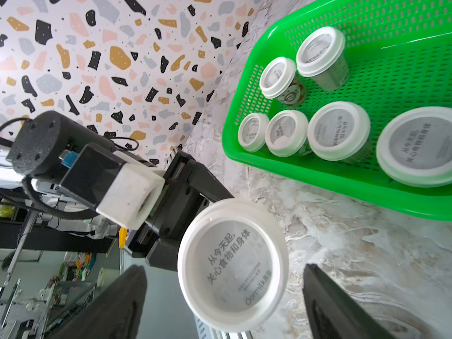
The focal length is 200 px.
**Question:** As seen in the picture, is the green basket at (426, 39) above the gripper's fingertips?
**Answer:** Yes.

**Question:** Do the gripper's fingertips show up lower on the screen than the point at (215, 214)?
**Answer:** Yes.

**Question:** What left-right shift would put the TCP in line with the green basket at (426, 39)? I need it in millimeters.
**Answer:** I'd say 272 mm to the right.

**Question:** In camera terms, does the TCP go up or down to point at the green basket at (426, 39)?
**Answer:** Up, in the camera frame.

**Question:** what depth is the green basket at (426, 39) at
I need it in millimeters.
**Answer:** About 266 mm.

